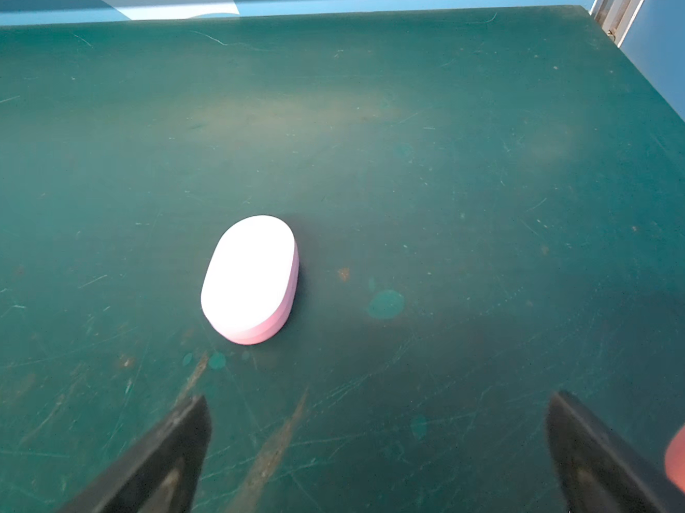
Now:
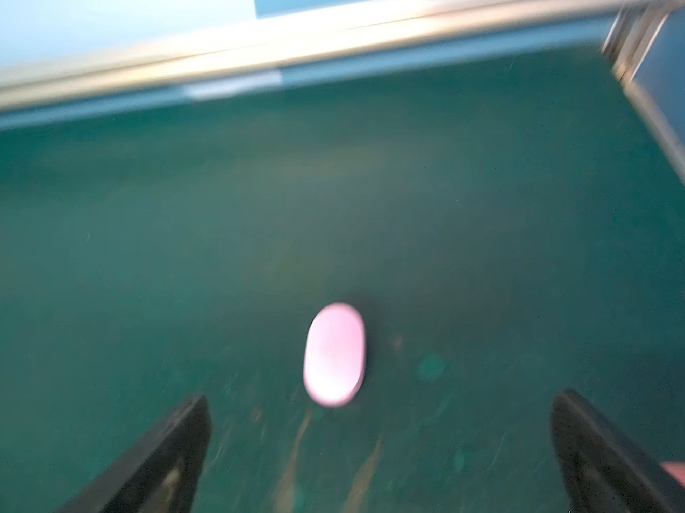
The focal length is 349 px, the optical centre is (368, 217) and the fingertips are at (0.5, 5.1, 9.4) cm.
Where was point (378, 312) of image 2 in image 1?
[320, 238]
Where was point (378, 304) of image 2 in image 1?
[320, 229]
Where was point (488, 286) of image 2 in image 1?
[463, 216]
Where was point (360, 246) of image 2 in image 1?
[305, 166]
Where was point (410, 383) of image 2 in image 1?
[355, 324]
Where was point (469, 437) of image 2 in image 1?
[433, 395]
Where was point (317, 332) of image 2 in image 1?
[229, 243]
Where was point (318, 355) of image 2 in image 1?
[225, 277]
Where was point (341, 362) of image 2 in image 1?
[257, 287]
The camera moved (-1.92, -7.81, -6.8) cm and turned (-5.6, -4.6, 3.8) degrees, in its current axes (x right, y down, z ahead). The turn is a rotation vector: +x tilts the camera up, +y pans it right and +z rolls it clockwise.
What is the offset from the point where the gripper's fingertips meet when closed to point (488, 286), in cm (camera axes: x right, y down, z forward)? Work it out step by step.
Match in image 1: (463, 216)
Lens distortion: small
Corrected for the turn = (463, 216) rotated by (5.6, 4.6, -3.8) degrees = (493, 174)
Parallax in y = 174 - 286 = -112 px
Pixels from centre = 174 - 217 = -43 px
Depth = (focal length * move down - pixels from centre * move ahead) / parallax = (349 * (-7.81) - (-43) * (-6.8)) / (-112) = (-2725.69 - 292.4) / (-112) = -3018.09 / (-112) = 26.9 cm
Right of the camera: about 9.3 cm
Down from the camera: about 5.0 cm
Offset = (right, down, depth) - fingertips = (9.3, 5.0, 26.9) - (0.5, 5.1, 9.4) = (8.8, -0.1, 17.5) cm
Between the fingers? no
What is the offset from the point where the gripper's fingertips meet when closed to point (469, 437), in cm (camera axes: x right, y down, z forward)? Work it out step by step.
Match in image 1: (433, 395)
Lens distortion: small, but non-square pixels can throw off triangulation
Depth by eye: about 22.8 cm
Right of the camera: about 6.6 cm
Down from the camera: about 13.5 cm
Offset = (right, down, depth) - fingertips = (6.6, 13.5, 22.8) - (0.5, 5.1, 9.4) = (6.1, 8.4, 13.4) cm
Between the fingers? no
